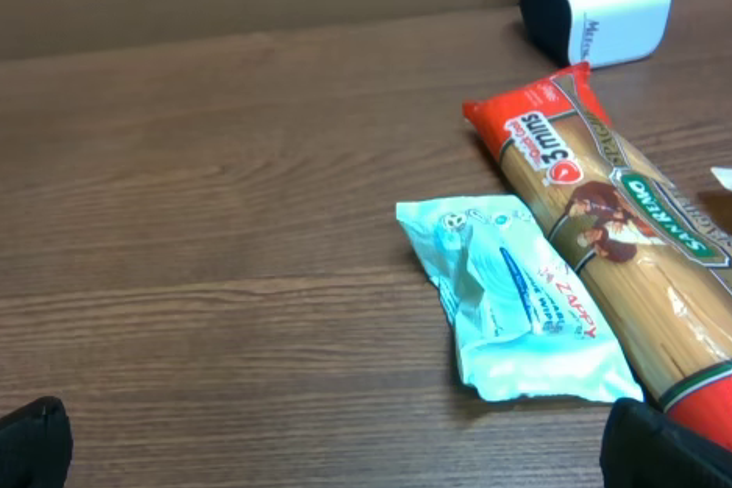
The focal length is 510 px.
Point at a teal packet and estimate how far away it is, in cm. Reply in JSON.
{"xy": [537, 345], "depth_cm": 23.4}
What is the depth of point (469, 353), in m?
0.234
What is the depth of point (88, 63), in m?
0.571
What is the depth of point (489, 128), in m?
0.362
